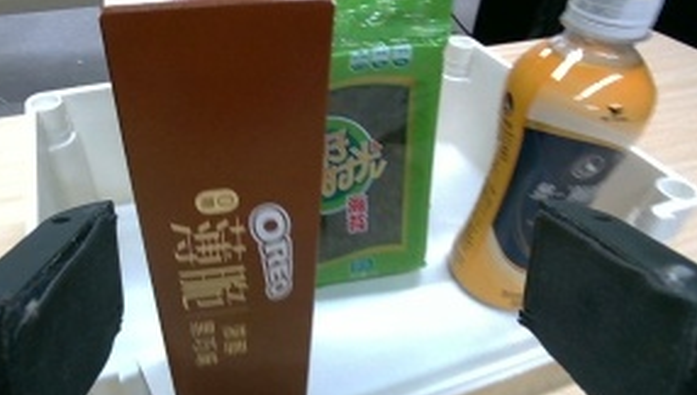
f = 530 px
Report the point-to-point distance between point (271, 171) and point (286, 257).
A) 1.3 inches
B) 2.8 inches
A

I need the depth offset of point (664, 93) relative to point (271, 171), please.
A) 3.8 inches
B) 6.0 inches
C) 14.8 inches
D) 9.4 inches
C

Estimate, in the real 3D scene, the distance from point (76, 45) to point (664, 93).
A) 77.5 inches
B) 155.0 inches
A

